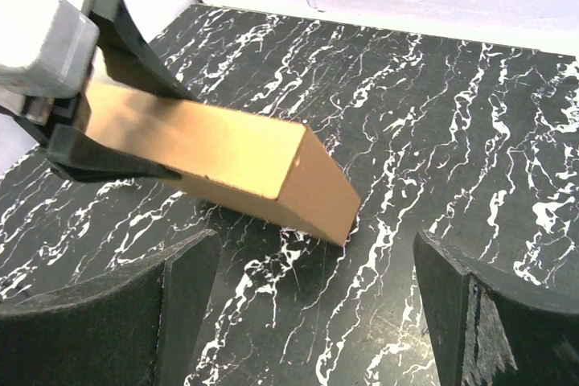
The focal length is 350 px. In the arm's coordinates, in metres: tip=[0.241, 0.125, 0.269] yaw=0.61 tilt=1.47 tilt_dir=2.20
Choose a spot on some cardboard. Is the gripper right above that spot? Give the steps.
Cardboard: at (252, 162)
Going straight down, the gripper lands at: (378, 350)
Offset right in the image ≈ -0.064 m
Offset up in the image ≈ 0.100 m
Image right, in the arm's axes = (cos(yaw), sin(yaw)) = (cos(0.61), sin(0.61)) = (0.820, 0.573)
Image up, in the arm's axes = (-sin(yaw), cos(yaw)) = (-0.573, 0.820)
Move = offset right × image right + offset up × image up = -0.064 × (0.820, 0.573) + 0.100 × (-0.573, 0.820) = (-0.110, 0.045) m
New position = tip + move = (0.241, 0.125) + (-0.110, 0.045) = (0.131, 0.170) m
Length of the move = √((-0.110)² + 0.045²) = 0.119 m
Lined up (within 0.02 m)? 0.119 ≥ 0.02, so no
